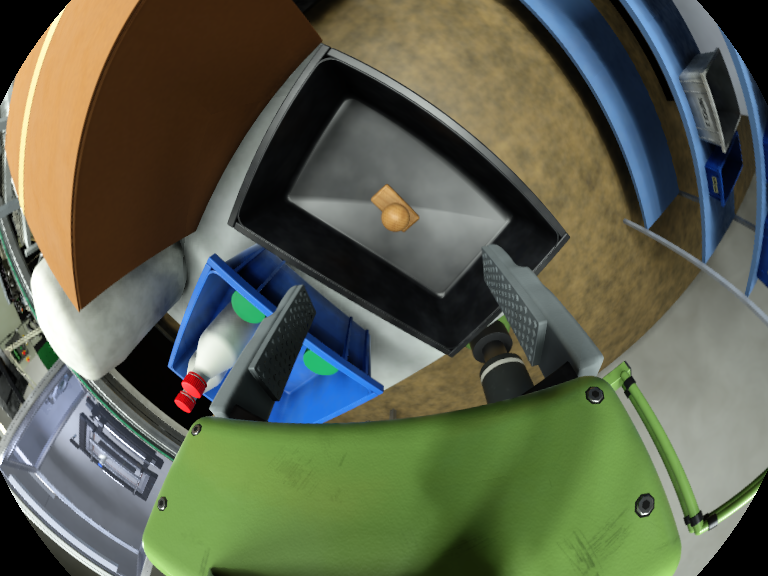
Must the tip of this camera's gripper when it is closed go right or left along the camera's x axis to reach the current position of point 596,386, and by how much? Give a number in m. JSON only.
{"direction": "right", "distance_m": 0.037}

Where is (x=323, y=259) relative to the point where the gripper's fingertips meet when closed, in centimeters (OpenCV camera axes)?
(-7.4, -2.9, 14.1)

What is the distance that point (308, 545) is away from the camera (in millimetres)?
25

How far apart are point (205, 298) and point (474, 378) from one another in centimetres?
169.3

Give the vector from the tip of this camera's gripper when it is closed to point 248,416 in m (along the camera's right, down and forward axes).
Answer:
(-0.051, 0.047, -0.075)

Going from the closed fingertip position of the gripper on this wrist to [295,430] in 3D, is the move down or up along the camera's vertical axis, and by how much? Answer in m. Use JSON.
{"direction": "down", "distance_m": 0.034}

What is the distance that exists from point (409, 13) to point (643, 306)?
242.3cm

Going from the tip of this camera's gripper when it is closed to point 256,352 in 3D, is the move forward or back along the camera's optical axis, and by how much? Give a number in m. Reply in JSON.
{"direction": "back", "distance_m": 0.048}

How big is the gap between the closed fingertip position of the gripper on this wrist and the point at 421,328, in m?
0.174

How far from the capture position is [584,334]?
6.1cm

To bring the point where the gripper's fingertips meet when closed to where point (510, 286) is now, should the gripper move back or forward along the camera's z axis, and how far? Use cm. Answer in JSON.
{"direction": "back", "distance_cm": 5.0}

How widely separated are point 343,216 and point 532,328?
302mm

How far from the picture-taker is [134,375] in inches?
40.85

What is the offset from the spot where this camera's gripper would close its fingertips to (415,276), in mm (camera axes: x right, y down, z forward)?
(42, -14, 232)

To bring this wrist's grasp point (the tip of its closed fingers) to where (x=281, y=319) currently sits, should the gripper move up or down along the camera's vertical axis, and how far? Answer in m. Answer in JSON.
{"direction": "down", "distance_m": 0.019}

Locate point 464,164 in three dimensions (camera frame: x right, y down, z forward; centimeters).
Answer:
(9.7, -14.9, 27.5)

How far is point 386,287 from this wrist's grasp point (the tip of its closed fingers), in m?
0.180

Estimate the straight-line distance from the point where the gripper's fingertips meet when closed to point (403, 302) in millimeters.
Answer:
181

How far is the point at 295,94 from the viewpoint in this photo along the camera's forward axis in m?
0.176

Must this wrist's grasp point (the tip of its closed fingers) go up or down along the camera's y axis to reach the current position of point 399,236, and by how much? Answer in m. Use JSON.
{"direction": "up", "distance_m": 0.068}
